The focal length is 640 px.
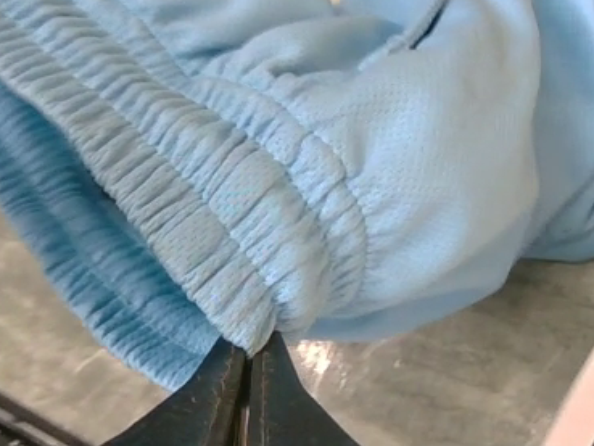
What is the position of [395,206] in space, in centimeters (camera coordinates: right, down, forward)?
(2.2, -0.3, 14.5)

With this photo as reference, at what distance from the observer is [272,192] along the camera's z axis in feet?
0.447

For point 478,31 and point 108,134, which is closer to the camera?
point 108,134

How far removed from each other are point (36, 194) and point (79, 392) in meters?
0.190

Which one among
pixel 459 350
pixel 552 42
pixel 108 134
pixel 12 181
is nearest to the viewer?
pixel 108 134

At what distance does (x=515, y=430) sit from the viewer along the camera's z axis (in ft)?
0.877

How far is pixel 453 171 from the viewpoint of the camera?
0.500 ft

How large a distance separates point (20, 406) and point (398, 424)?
0.673ft

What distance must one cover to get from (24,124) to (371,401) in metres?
0.190

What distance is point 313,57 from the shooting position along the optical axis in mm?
173

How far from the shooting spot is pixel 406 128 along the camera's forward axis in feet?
0.494

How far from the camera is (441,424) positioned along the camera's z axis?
0.276 metres

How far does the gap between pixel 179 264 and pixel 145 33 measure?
2.61 inches

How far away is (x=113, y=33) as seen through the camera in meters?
0.157

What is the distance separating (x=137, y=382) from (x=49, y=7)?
0.214 m

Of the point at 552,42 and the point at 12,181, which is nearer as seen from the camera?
the point at 12,181

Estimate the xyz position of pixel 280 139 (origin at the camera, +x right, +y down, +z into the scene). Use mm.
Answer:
(-4, -18, 143)

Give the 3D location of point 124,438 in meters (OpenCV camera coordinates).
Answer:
(-0.023, 0.029, 0.082)

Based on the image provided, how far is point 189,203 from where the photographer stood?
0.444ft

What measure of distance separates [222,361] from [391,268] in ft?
0.171

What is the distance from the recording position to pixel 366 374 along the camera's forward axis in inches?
11.23

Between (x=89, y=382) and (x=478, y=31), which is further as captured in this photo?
(x=89, y=382)

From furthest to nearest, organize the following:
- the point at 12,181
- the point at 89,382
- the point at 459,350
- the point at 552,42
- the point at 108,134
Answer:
the point at 89,382, the point at 459,350, the point at 552,42, the point at 12,181, the point at 108,134
